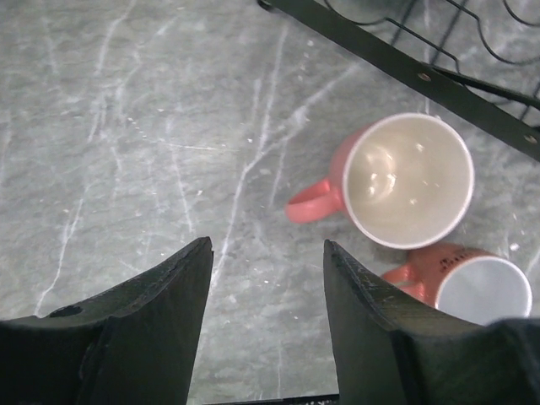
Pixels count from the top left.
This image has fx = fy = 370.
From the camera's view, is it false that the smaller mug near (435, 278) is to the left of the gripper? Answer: yes
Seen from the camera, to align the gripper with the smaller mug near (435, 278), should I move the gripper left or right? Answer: right
